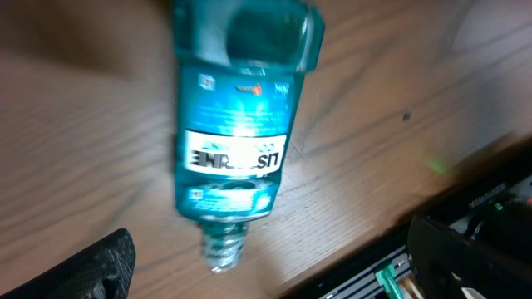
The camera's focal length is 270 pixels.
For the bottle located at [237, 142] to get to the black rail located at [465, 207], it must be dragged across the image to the right.
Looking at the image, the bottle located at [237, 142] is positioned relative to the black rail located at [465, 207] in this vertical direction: up.
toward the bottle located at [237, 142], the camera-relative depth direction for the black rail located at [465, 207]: closer
